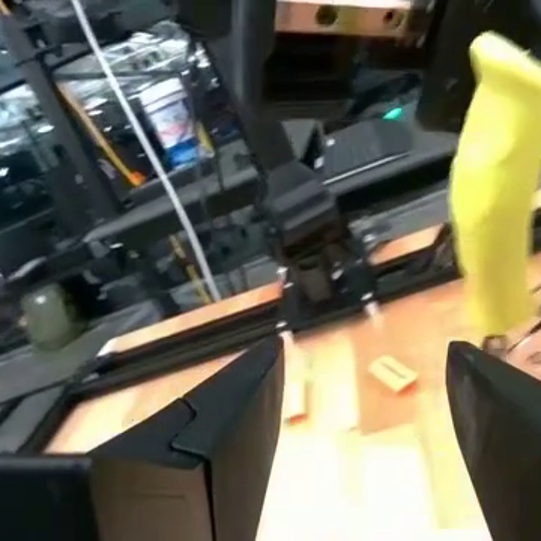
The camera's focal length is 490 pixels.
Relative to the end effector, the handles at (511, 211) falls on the right.
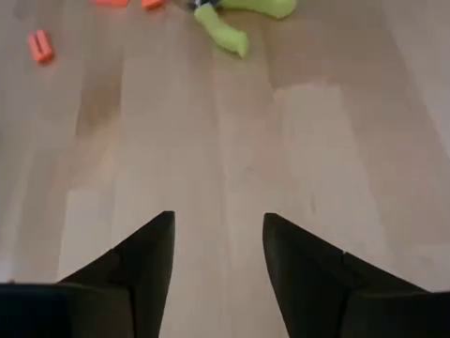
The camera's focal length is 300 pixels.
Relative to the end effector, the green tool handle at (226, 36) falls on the right.
